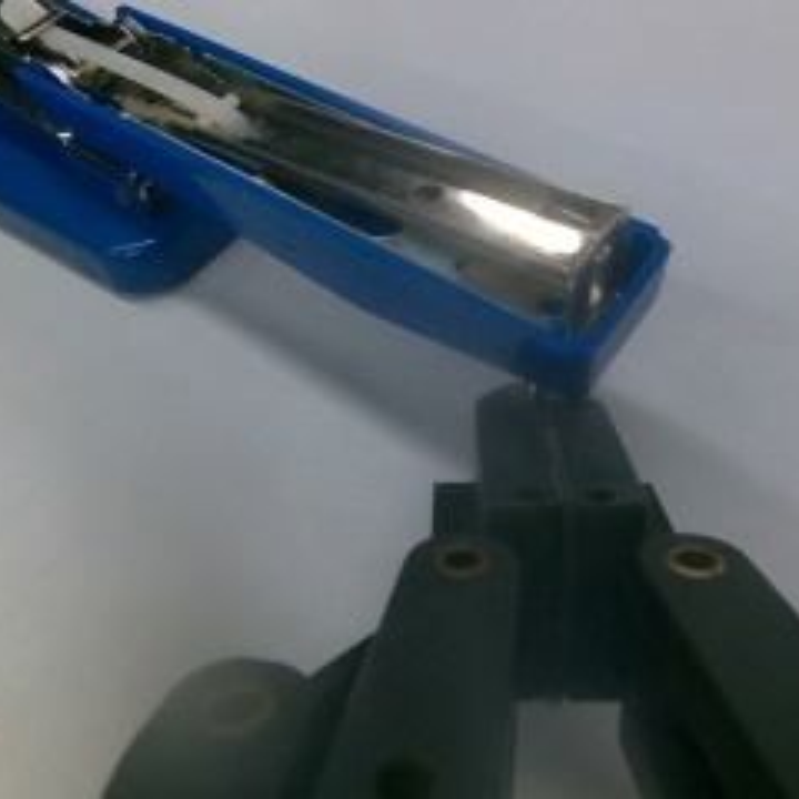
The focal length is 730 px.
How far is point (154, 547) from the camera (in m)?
0.111
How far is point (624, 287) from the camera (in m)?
0.095
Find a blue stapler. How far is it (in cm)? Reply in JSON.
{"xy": [181, 148], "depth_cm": 11.3}
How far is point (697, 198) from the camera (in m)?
0.150
